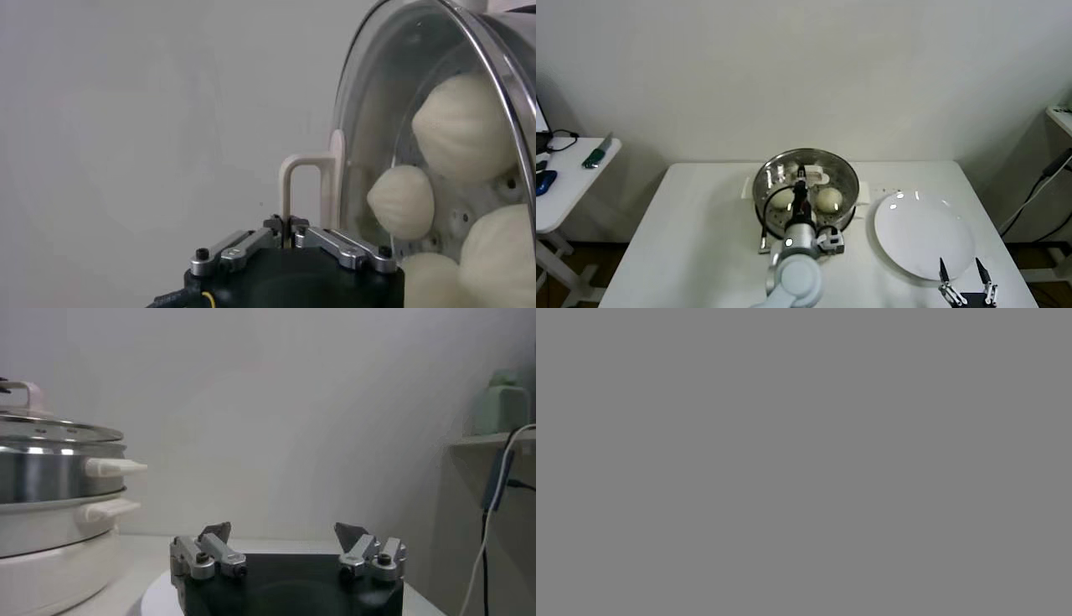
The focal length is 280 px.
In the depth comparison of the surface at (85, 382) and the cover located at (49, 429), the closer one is the cover located at (49, 429).
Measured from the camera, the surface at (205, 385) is 703 mm away.
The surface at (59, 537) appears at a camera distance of 334 mm.
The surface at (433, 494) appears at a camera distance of 767 mm.
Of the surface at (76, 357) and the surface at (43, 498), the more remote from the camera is the surface at (76, 357).
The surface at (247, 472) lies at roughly 721 mm from the camera.
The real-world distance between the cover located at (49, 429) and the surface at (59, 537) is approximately 132 mm.
